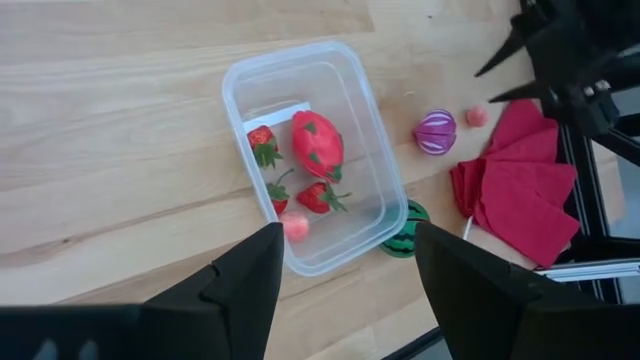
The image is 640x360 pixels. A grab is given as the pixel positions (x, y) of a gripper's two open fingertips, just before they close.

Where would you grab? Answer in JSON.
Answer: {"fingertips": [[418, 111], [438, 159]]}

